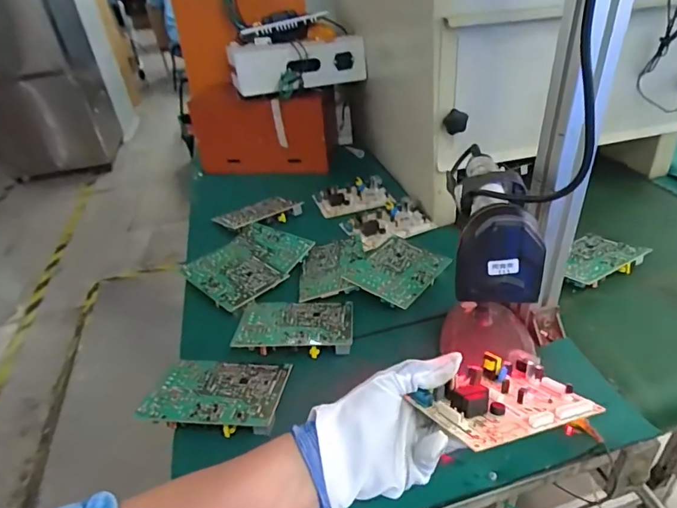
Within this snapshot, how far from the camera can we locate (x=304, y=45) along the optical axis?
884 millimetres

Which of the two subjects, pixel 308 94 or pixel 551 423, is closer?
pixel 551 423

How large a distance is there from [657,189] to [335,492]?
31.21 inches

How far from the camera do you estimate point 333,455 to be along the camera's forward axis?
1.090ft

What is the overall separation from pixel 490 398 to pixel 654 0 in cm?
65.1

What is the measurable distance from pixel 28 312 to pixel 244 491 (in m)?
1.90

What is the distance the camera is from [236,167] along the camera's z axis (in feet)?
3.34

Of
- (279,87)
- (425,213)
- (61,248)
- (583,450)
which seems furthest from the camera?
(61,248)

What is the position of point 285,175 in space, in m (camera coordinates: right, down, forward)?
(-0.116, -0.174, 1.029)

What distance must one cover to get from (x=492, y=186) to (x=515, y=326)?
0.19m

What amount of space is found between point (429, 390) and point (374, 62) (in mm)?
755

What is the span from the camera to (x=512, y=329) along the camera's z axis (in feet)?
1.76

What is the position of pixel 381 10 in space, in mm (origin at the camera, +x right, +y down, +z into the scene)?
(85, -476, 899)

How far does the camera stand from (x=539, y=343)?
527 millimetres

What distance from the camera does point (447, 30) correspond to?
0.61 metres

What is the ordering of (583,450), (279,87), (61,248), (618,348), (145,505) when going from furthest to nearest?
(61,248) > (279,87) > (618,348) > (583,450) > (145,505)

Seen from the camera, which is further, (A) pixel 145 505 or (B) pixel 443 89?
(B) pixel 443 89

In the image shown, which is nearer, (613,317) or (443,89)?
(613,317)

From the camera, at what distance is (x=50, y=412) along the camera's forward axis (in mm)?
1482

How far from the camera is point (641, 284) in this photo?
0.60 meters

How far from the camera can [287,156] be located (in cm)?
97.4

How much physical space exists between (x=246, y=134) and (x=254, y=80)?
0.12 m

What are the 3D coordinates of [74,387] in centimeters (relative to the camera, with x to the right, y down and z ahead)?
(-82.5, 41.9, 150.7)
